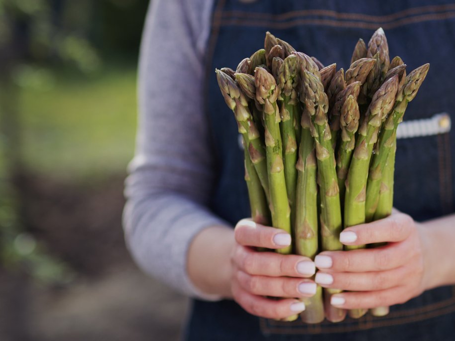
Q: Grasp planning: width of the asparagus spear at [391, 148]? Reply in plain English.
A: Probably around 12 mm.
Q: how far is the asparagus spear at [391, 148] from the bunch of asparagus at [319, 144] in real life
Reply in plain English.
A: About 63 mm apart.
Q: Okay, and how long is the bunch of asparagus at [319, 144]? Reply in plain English.
A: About 210 mm, I think.
Q: how long is the asparagus spear at [391, 148]
Reply in plain English.
A: It measures roughly 200 mm.
